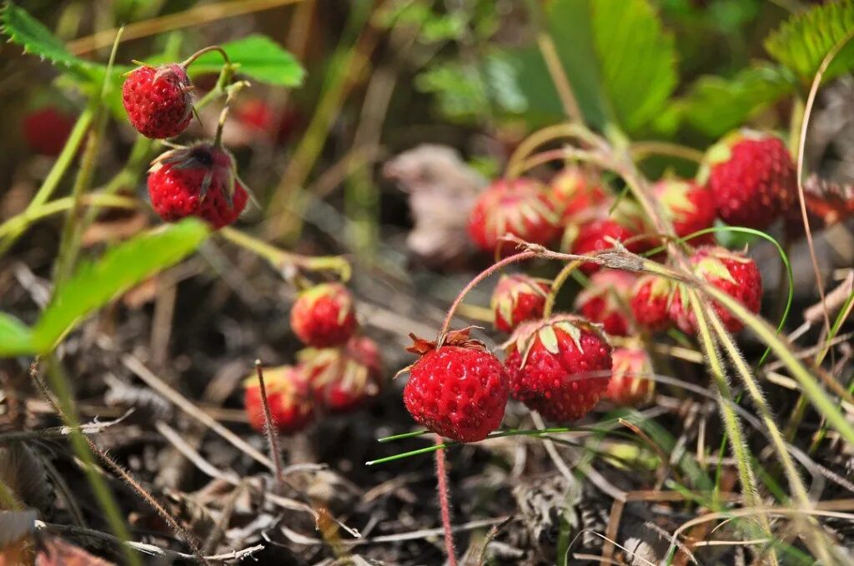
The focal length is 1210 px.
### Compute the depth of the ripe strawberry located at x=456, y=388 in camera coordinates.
Approximately 15.6 cm.

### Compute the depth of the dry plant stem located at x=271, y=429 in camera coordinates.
Approximately 17.2 cm.

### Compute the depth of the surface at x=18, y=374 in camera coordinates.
Approximately 19.4 cm.

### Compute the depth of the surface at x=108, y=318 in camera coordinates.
Approximately 22.2 cm.

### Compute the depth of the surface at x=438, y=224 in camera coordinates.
Approximately 23.0 cm.

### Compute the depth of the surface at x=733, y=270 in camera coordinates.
Approximately 16.9 cm.

